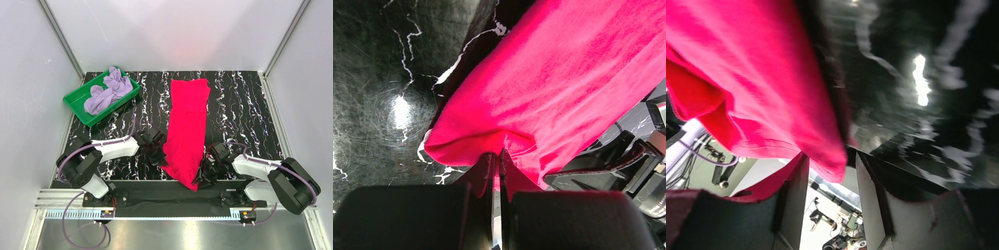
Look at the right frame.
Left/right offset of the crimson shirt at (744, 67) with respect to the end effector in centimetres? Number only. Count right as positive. -3.3
